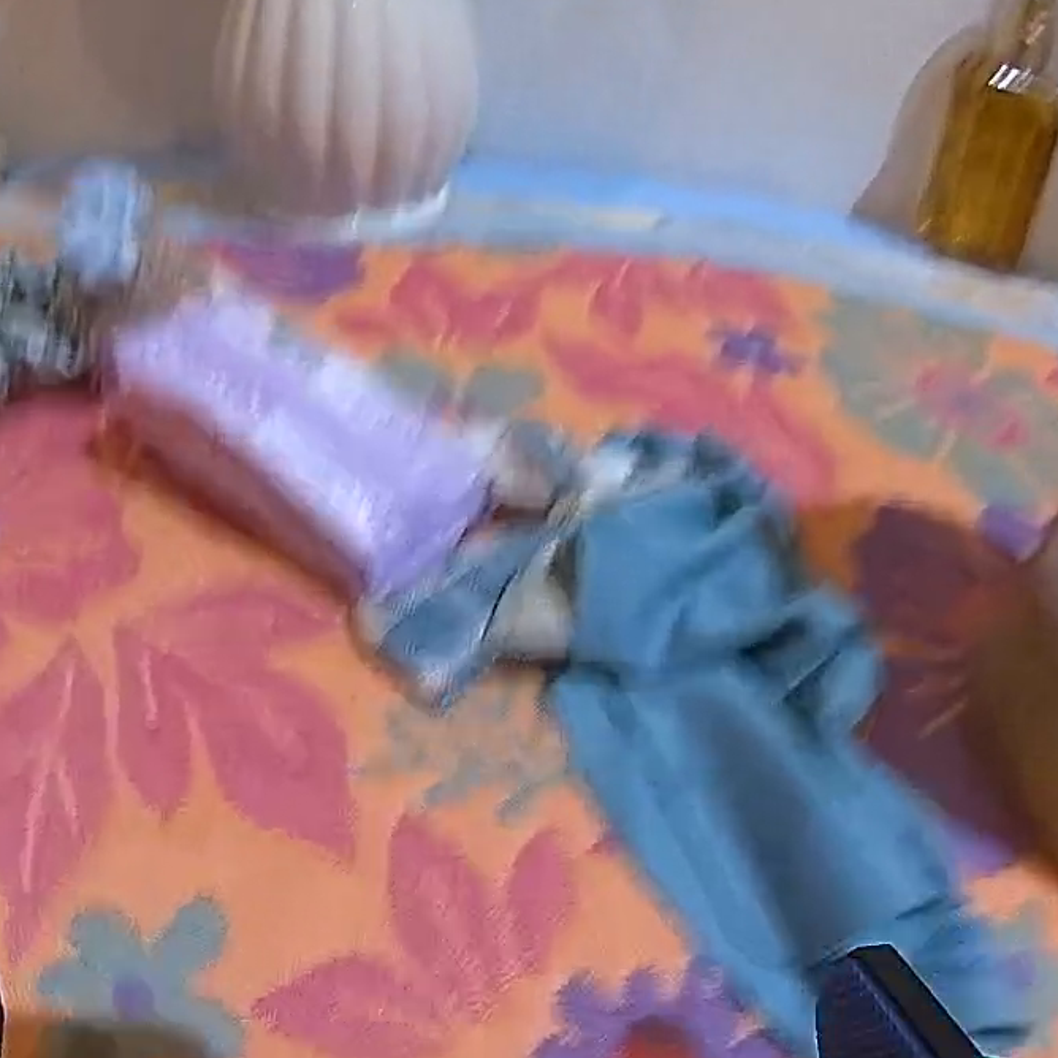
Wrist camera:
[INFO] true distance the blue cloth at <711, 691> to the lilac tissue pack at <273, 426>: 9.8 cm
[INFO] far object the blue cloth at <711, 691> vs the white ribbed vase at <352, 48>: The white ribbed vase
[INFO] the lilac tissue pack at <273, 426> distance from lens: 18.8 cm
[INFO] grip width for the lilac tissue pack at <273, 426>: 4.2 cm
